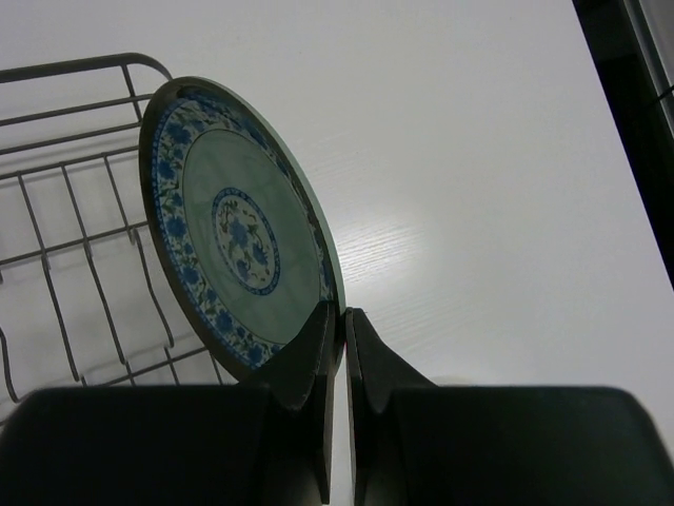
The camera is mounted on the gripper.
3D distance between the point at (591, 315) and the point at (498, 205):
6.4 in
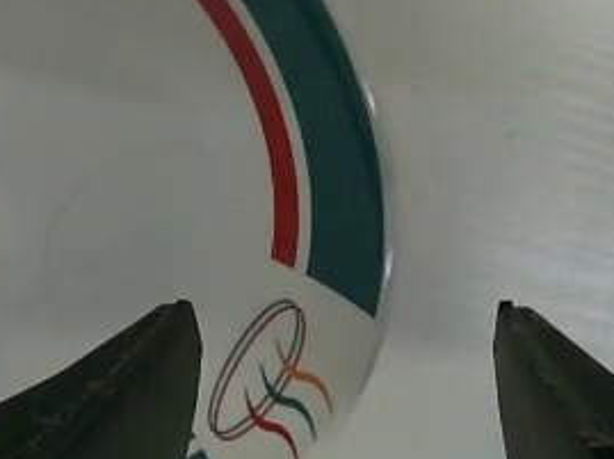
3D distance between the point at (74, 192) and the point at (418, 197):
3.0 in
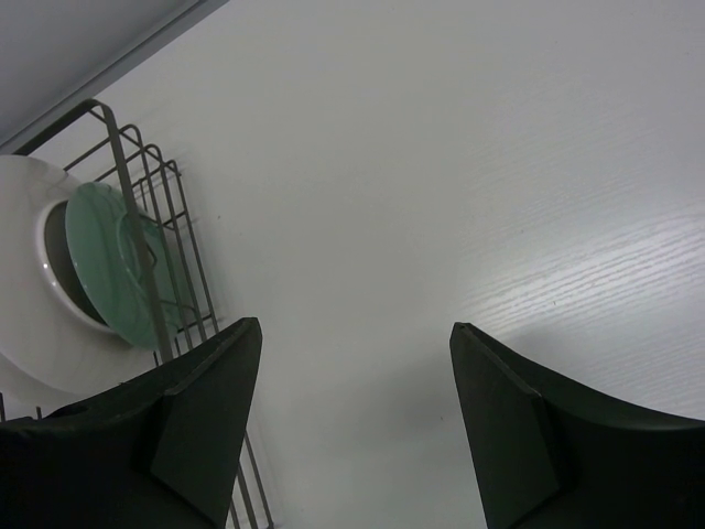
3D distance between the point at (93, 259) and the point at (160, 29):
14.0 in
